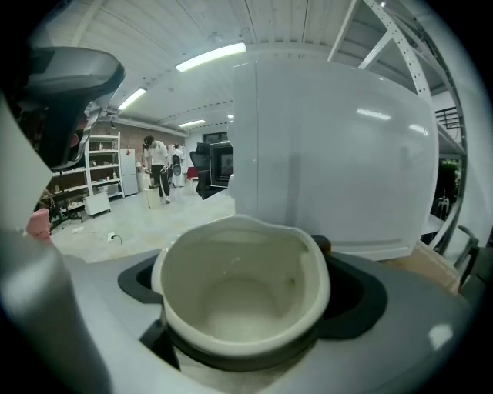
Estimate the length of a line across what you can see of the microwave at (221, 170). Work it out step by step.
Actual size ≈ 23.5 cm
Edge pixels: (221, 142), (221, 186)
Size in pixels = 186 - 142 = 44 px
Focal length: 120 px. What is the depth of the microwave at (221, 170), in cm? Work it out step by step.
Depth = focal length × actual size / size in pixels = 120 × 23.5 / 44 = 64.1 cm
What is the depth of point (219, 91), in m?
2.476
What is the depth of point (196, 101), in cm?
284.6
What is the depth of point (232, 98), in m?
2.892
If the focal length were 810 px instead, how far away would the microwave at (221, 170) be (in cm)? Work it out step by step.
Depth = focal length × actual size / size in pixels = 810 × 23.5 / 44 = 432.6 cm
